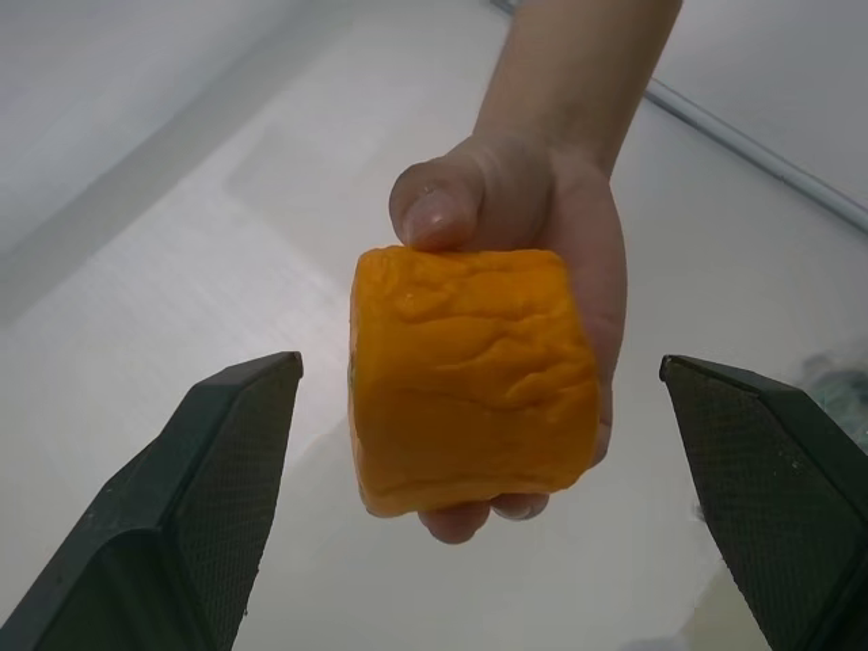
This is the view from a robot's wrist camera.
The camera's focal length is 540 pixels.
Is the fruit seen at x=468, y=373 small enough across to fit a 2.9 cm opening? no
